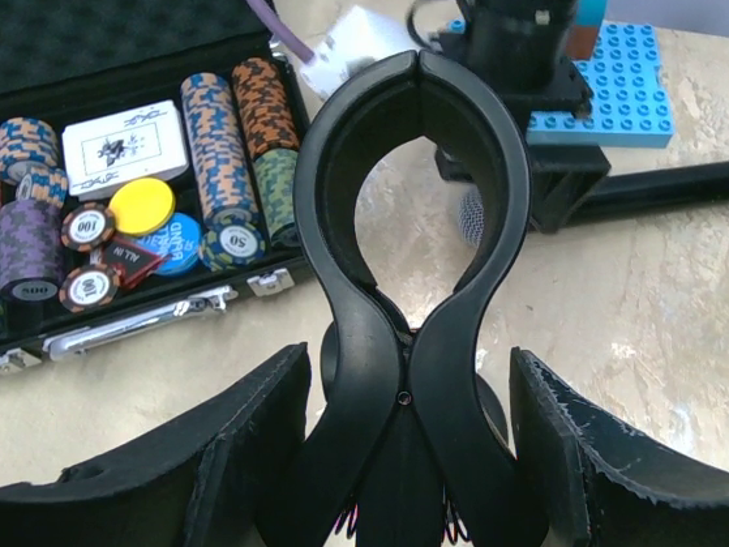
[request] Rotate the picture 270 degrees clockwise. Does the blue studded baseplate at (627, 122) end up below or above the black forked clip at (404, 470)?
[reply] above
[request] If someone said the blue studded baseplate at (627, 122) is nearer the camera than the black forked clip at (404, 470), would they be wrong or right?
[reply] wrong
[request] If the photo were rotated a quarter turn clockwise, would the blue studded baseplate at (627, 122) end up nearer the bottom or top?
[reply] bottom
